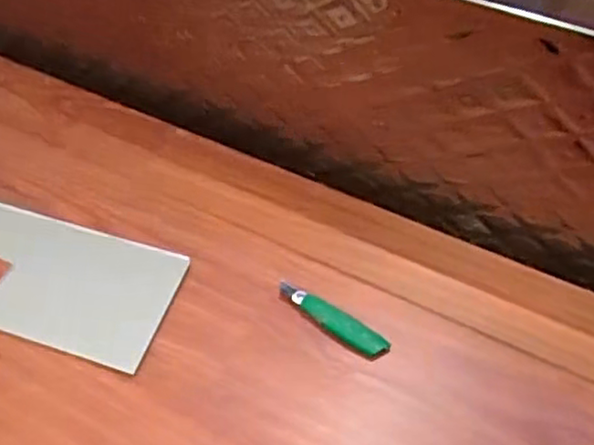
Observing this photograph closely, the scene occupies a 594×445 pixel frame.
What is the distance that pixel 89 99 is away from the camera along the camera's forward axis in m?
1.31

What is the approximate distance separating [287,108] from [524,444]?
618mm

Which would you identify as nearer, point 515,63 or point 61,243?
point 515,63

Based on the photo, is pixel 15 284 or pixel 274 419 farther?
pixel 15 284

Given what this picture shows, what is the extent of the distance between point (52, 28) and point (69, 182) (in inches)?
12.46

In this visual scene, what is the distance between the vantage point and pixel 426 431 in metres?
0.87

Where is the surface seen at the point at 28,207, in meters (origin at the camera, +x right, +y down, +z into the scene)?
(-0.451, -0.025, 1.113)

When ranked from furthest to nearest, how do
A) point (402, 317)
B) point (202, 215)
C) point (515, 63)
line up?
1. point (202, 215)
2. point (402, 317)
3. point (515, 63)

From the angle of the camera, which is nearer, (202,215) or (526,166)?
(526,166)

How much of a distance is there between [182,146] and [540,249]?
0.63 m

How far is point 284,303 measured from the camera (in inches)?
38.56

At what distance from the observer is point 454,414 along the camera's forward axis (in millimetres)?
880

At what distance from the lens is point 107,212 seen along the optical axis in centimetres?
111.2

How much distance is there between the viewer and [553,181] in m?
0.93

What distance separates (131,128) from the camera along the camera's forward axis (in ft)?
4.05

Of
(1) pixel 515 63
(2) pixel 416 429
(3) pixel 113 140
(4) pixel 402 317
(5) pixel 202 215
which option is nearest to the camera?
(1) pixel 515 63

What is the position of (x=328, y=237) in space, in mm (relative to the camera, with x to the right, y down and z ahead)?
(50, 24, 1065)

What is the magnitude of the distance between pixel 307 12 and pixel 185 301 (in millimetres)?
458

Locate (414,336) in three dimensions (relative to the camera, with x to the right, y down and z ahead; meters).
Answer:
(0.167, 0.163, 0.953)

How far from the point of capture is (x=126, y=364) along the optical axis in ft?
3.06

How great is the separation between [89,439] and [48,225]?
0.37 metres

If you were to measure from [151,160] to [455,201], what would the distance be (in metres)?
0.54

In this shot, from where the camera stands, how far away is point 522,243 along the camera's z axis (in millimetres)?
1031
